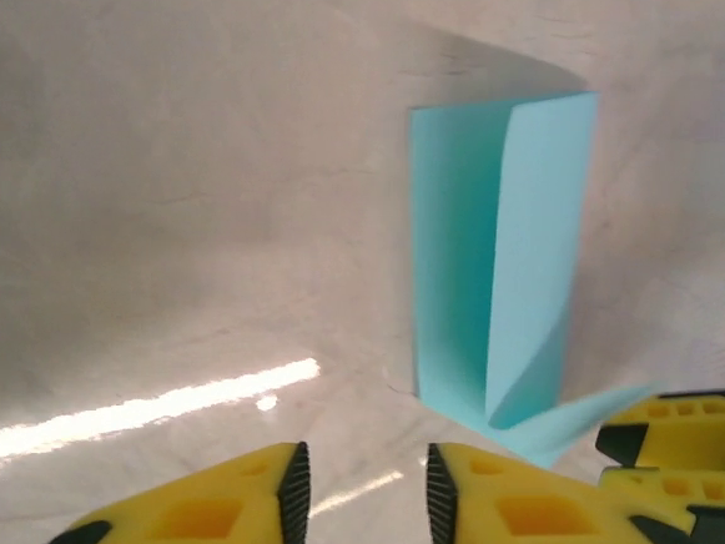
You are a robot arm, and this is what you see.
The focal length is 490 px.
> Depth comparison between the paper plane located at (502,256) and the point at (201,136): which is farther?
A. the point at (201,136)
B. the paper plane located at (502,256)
B. the paper plane located at (502,256)
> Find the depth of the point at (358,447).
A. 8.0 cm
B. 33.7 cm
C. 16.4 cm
C. 16.4 cm
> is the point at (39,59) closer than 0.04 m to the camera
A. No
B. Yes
A. No
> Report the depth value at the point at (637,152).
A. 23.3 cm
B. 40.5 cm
A. 23.3 cm
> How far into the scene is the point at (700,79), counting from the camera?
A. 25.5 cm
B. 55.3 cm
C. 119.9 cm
A. 25.5 cm
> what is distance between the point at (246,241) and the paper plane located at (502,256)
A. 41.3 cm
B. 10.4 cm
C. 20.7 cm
B. 10.4 cm
